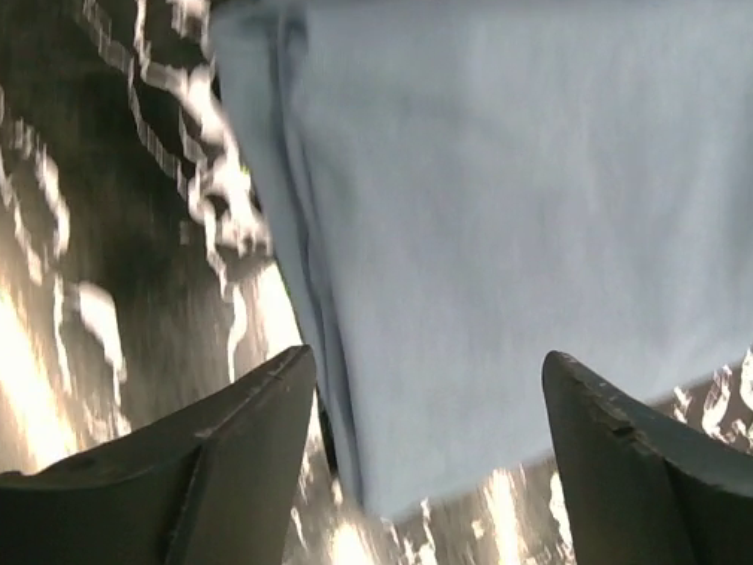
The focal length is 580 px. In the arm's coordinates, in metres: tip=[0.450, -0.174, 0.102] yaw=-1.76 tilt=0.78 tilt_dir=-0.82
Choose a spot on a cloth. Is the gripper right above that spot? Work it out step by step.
Cloth: pixel (515, 169)
Going straight down, the gripper lands at: (335, 301)
Offset right in the picture ≈ 0.074 m
Offset up in the picture ≈ 0.045 m
Picture right, in the arm's axes = (cos(yaw), sin(yaw)) = (cos(-1.76), sin(-1.76)) = (-0.188, -0.982)
Picture up, in the arm's axes = (-sin(yaw), cos(yaw)) = (0.982, -0.188)
Move = offset right × picture right + offset up × picture up = 0.074 × (-0.188, -0.982) + 0.045 × (0.982, -0.188) = (0.030, -0.081) m
Target = tip + move = (0.450, -0.174) + (0.030, -0.081) = (0.480, -0.255) m
Distance to move = √(0.030² + (-0.081)²) = 0.086 m
Lined up (within 0.02 m)? 0.086 ≥ 0.02, so no
